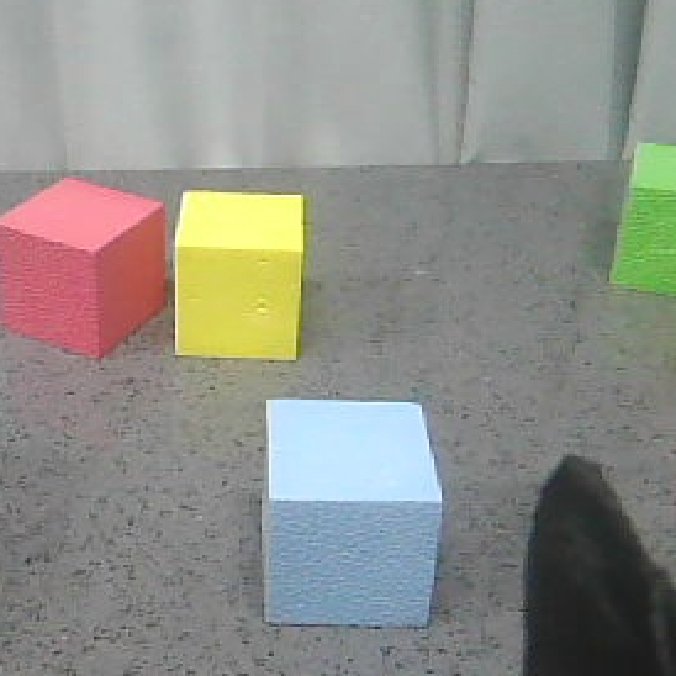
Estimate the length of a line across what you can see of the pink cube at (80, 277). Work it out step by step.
True size ≈ 8.9 cm
Edges: (80, 181), (80, 351)
Apparent size = 351 - 181 = 170 px
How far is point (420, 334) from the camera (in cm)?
61.3
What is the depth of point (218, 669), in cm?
42.2
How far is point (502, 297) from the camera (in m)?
0.648
